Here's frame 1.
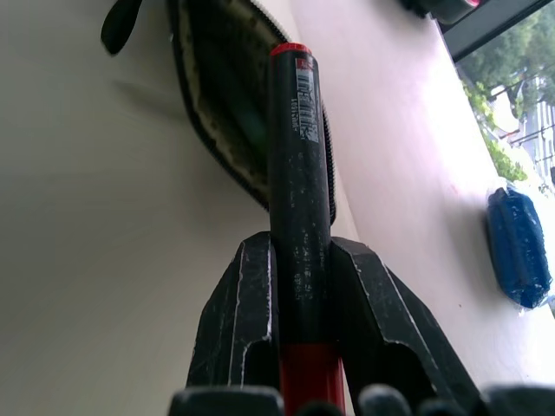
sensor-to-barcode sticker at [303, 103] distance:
0.106 m
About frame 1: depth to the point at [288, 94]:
0.107 m
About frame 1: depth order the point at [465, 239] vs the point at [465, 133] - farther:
the point at [465, 133]
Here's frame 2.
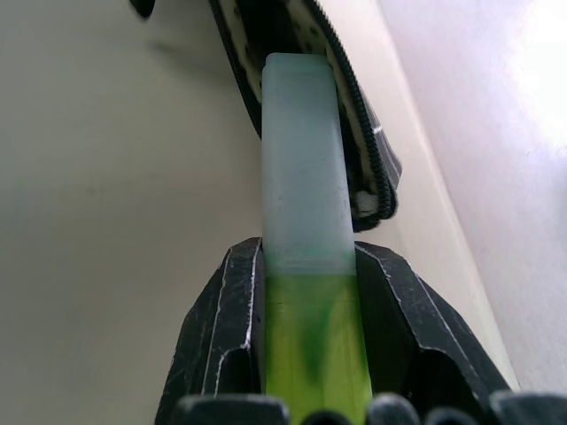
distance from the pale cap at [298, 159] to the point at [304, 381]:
0.055 m
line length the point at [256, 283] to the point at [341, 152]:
0.046 m
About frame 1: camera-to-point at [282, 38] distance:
0.170 m
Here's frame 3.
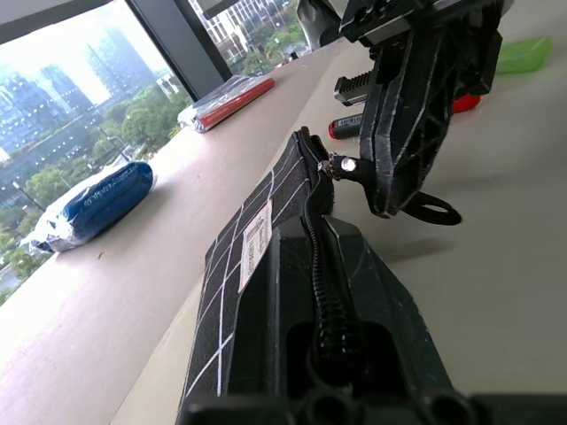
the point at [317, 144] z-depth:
0.167 m
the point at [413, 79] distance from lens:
0.133 m
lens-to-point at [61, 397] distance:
0.234 m
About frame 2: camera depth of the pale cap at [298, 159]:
0.096 m
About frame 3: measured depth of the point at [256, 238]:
0.161 m
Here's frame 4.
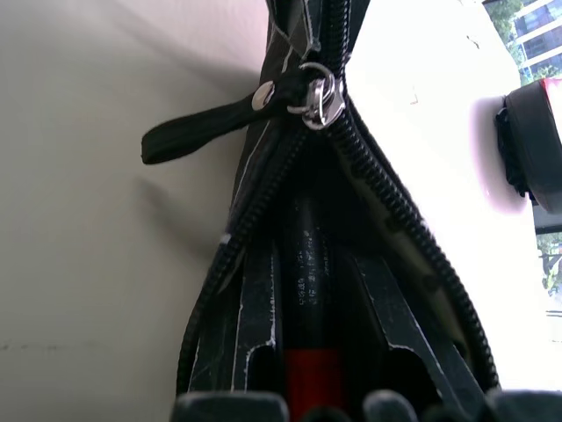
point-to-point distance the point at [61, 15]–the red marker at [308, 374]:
0.152 m
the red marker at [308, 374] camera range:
0.067 m
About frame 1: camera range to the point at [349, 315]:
0.072 m
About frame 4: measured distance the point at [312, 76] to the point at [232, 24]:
0.142 m
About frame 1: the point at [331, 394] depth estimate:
0.076 m
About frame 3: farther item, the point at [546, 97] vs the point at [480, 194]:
the point at [546, 97]
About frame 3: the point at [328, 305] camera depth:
0.066 m
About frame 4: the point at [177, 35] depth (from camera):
0.164 m
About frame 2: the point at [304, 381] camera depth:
0.076 m
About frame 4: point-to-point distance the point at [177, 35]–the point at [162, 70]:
0.024 m
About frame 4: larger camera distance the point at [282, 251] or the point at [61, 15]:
the point at [61, 15]
